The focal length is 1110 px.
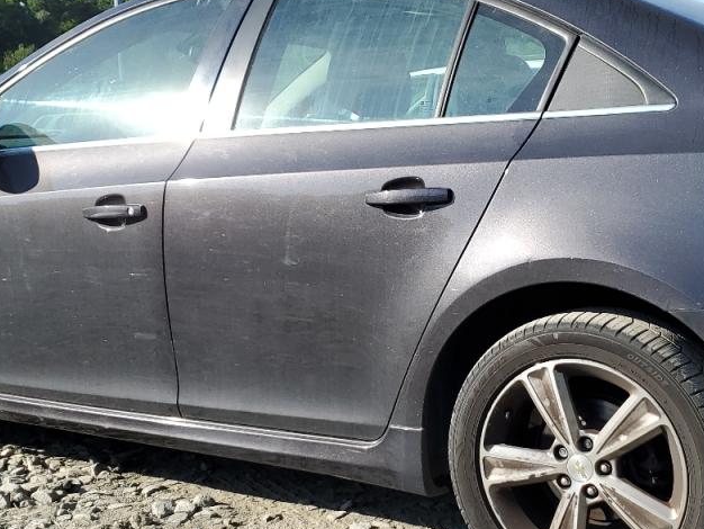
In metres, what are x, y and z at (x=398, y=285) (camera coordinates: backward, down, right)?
(-3.07, 0.06, 0.13)

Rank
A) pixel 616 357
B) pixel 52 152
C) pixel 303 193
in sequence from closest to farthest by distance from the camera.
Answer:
pixel 616 357, pixel 303 193, pixel 52 152

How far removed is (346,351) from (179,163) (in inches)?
34.1

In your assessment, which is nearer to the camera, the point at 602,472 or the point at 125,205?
the point at 602,472

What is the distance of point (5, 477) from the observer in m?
4.17

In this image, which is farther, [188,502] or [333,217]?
[188,502]

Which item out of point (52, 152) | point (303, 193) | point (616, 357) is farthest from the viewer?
point (52, 152)

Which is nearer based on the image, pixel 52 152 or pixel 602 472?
pixel 602 472

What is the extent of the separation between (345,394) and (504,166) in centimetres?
81

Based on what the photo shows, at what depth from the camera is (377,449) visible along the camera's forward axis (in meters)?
3.16

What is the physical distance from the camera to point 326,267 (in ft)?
10.5

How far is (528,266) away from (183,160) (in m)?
1.27

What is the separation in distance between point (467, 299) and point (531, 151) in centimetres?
42

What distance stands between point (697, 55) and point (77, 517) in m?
2.44

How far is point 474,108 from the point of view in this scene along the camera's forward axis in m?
3.10

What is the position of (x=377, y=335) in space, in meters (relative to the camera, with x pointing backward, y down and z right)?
(-3.12, 0.20, 0.07)

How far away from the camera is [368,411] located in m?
3.17

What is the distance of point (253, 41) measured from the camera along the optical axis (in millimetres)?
3636

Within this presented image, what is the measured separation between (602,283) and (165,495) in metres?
1.90

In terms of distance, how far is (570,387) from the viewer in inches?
113

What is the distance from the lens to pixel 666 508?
268 centimetres

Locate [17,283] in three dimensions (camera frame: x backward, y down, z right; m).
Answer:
(-3.97, 0.07, -1.16)

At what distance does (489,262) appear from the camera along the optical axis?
114 inches
